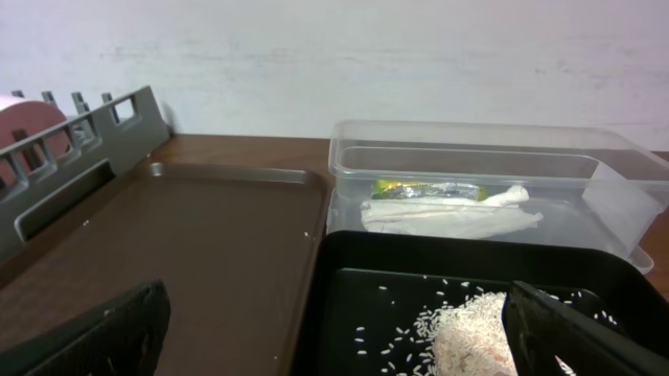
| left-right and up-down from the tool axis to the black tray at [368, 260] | 1.4 in right; 5.2 in down |
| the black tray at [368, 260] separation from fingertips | 9.5 in |
